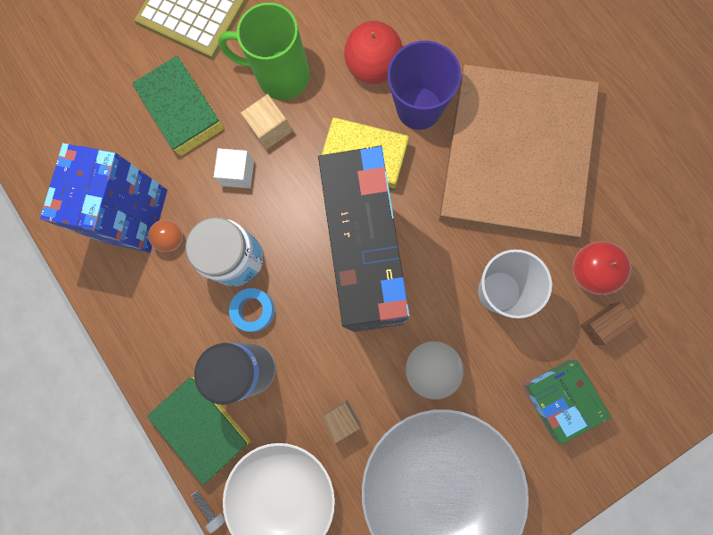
Query: the camera and the bolt located at column 209, row 514 more than 40 cm apart? True or false?
Result: True.
Query: How much distance lies between the box located at column 102, row 198 and the spot at column 456, row 486, point to point? No need to be exact.
Result: About 54 cm.
Query: The ball located at column 165, row 235 — depth? No need to be exact.
Result: About 69 cm.
Query: The box located at column 102, row 198 vs the spot at column 496, row 157: is the first one nearer the camera? True or false?
Result: True.
Query: Check whether the distance from the camera to the spot at column 561, row 372 is below 50 cm. True or false?
Result: False.
Query: what is distance between the bolt located at column 209, row 514 and the spot at column 240, row 213
No need to be exact.
Result: About 39 cm.
Query: What's the as-the-crow-flies distance from the spot at column 158, row 82 to the ball located at column 165, row 235? No need to be exact.
Result: About 22 cm.
Query: The spot at column 240, row 213 closer than 51 cm to the lens? True or false?
Result: False.
